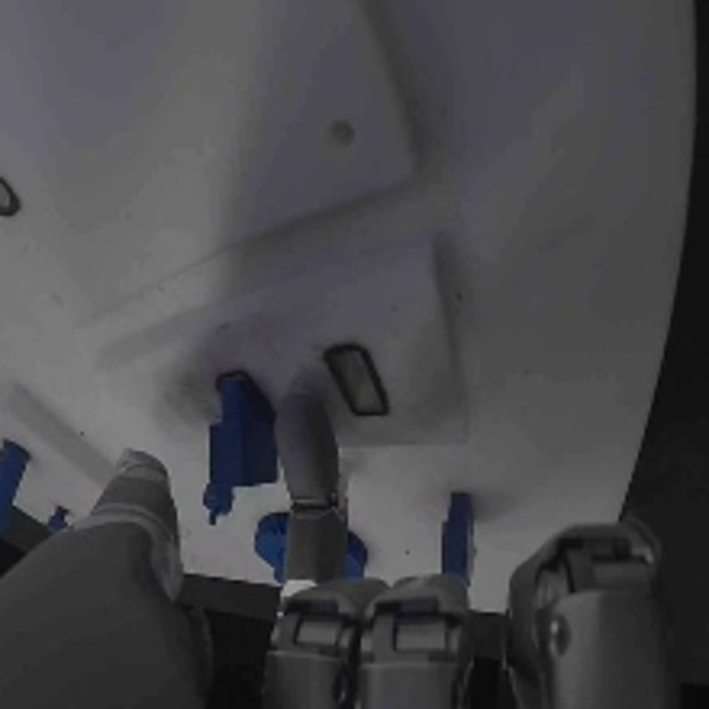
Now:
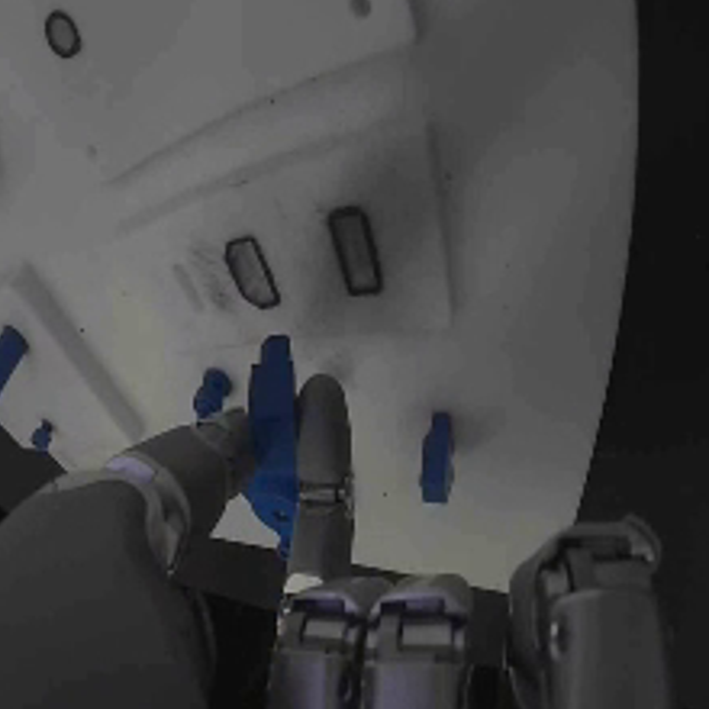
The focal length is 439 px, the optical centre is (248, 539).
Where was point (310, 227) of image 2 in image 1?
[306, 362]
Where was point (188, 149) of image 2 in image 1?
[160, 284]
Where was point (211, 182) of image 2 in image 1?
[191, 314]
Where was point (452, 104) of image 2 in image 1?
[460, 219]
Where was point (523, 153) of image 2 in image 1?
[545, 264]
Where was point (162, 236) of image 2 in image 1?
[148, 372]
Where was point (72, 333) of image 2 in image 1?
[73, 439]
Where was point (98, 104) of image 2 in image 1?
[53, 258]
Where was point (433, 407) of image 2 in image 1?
[450, 489]
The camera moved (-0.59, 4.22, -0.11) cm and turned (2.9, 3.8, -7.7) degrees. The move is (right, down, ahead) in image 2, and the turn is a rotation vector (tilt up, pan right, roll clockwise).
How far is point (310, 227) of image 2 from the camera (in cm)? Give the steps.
Same point in image 1: (306, 362)
Lens distortion: too large to triangulate
Depth: about 11.3 cm
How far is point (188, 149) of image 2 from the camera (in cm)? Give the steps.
Same point in image 1: (160, 284)
Lens distortion: too large to triangulate
Depth: about 11.4 cm
